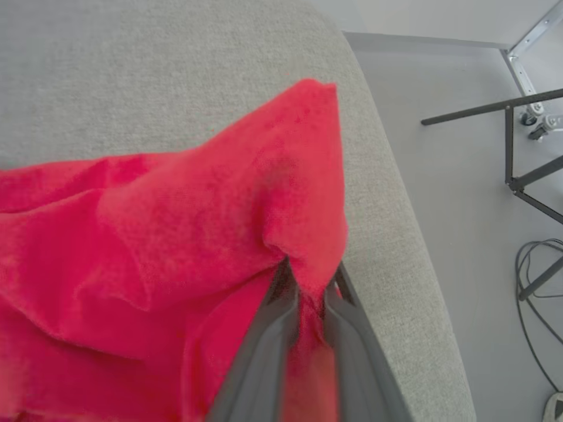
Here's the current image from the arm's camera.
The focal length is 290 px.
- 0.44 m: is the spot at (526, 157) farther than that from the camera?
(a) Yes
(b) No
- (a)
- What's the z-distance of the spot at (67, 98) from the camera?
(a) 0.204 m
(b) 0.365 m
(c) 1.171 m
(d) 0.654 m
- (a)
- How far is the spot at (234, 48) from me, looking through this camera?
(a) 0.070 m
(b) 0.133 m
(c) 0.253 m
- (c)
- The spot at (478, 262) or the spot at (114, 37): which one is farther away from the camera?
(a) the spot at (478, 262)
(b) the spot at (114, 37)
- (a)
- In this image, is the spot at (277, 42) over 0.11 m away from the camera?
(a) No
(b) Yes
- (b)
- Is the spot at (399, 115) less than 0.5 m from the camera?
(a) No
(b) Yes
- (a)
